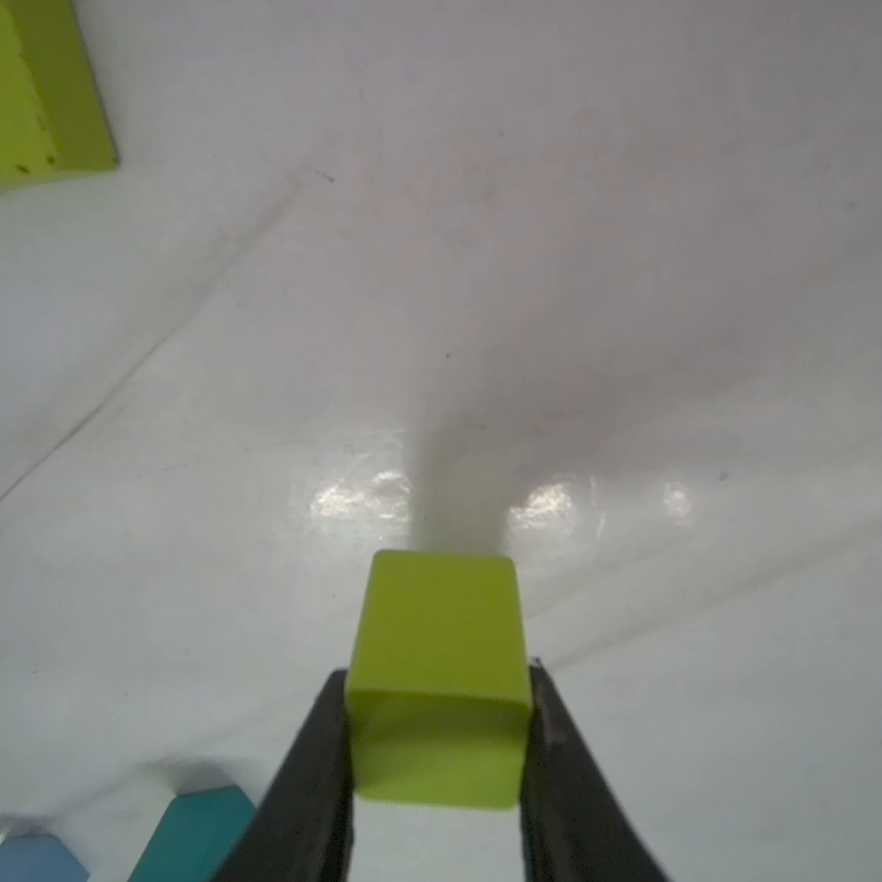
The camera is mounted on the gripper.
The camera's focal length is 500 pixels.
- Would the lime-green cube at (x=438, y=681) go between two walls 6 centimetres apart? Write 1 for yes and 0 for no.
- 1
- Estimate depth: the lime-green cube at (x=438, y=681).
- Approximately 7.8 centimetres.
